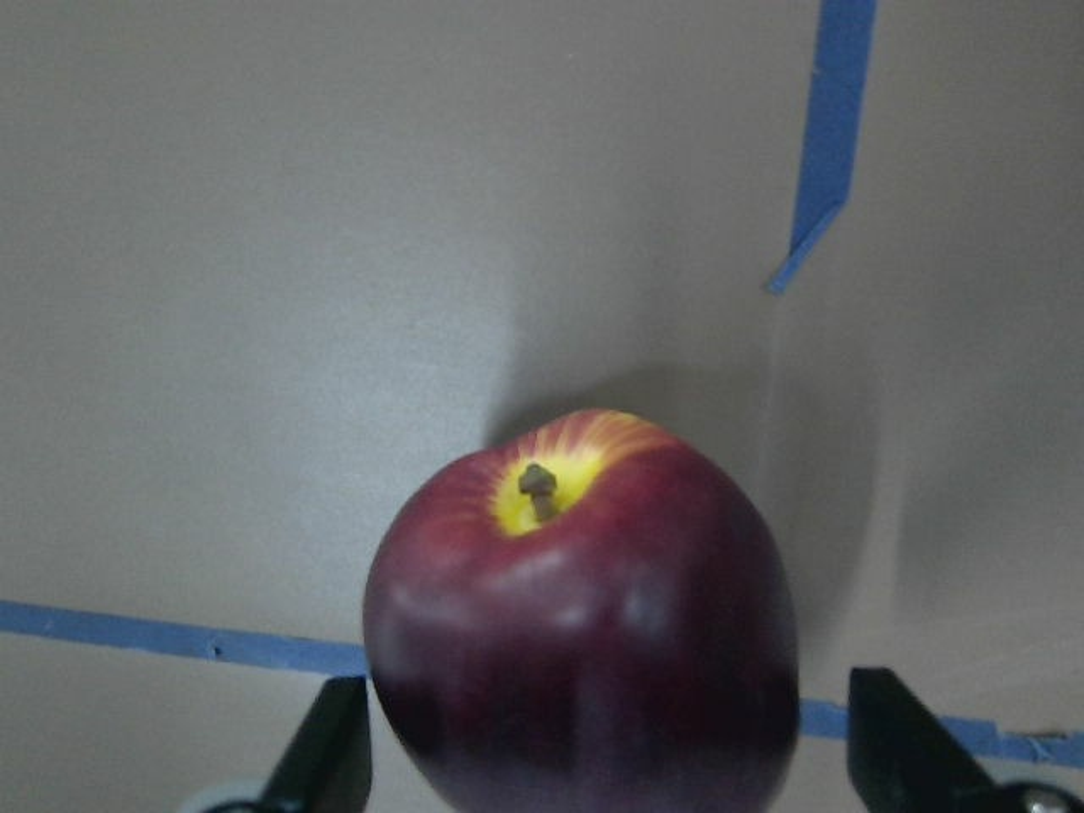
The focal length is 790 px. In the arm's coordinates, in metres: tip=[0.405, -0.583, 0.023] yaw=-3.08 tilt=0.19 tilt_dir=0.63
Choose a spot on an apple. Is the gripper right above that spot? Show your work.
Apple: at (578, 617)
Where the gripper would land: (613, 625)
Error right in the image ≈ -0.001 m
Error up in the image ≈ 0.035 m
Image right, in the arm's axes = (cos(yaw), sin(yaw)) = (cos(-3.08), sin(-3.08)) = (-0.998, -0.062)
Image up, in the arm's axes = (-sin(yaw), cos(yaw)) = (0.062, -0.998)
Move = error right · image right + error up · image up = -0.001 · (-0.998, -0.062) + 0.035 · (0.062, -0.998) = (0.003, -0.035) m
Target = tip + move = (0.405, -0.583) + (0.003, -0.035) = (0.408, -0.618) m
Distance to move = √(0.003² + (-0.035)²) = 0.035 m
Lined up (within 0.02 m)? 0.035 ≥ 0.02, so no
